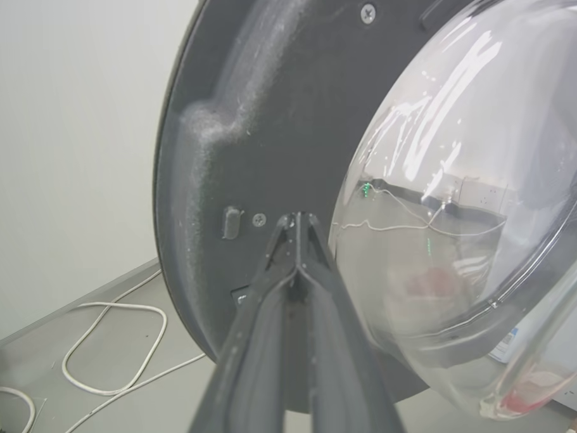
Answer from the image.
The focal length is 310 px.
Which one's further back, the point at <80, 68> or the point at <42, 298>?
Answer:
the point at <42, 298>
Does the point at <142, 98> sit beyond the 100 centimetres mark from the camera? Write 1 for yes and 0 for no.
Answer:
0
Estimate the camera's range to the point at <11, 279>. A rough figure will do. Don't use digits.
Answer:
sixty-seven centimetres
